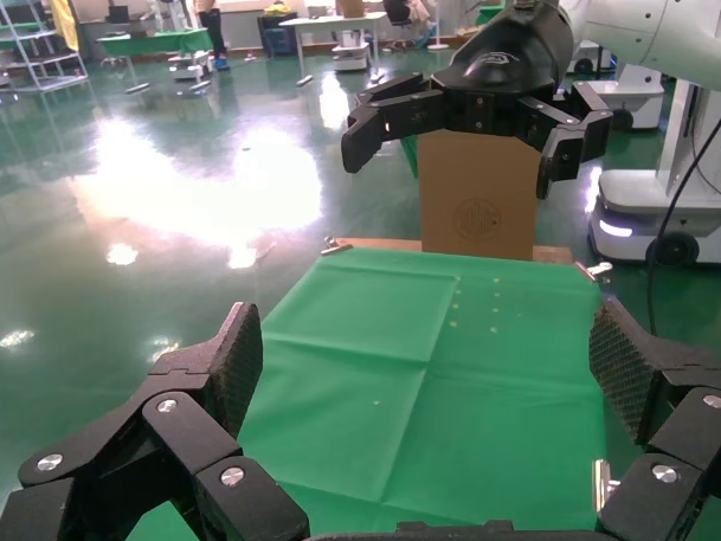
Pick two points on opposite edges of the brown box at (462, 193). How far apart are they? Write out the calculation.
Physical size ≈ 39.6 cm
Edges: (420, 190), (537, 199)
Size in pixels = sqrt((537 - 420)^2 + (199 - 190)^2) = 117 px
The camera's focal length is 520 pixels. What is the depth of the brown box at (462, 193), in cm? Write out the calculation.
Distance = focal length * physical size / size in pixels = 520 * 39.6 / 117 = 176.0 cm
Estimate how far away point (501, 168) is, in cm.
168.9
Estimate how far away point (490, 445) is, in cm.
69.8
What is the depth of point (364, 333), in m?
0.89
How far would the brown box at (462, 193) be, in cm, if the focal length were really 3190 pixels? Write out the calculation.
Distance = focal length * physical size / size in pixels = 3190 * 39.6 / 117 = 1079.7 cm
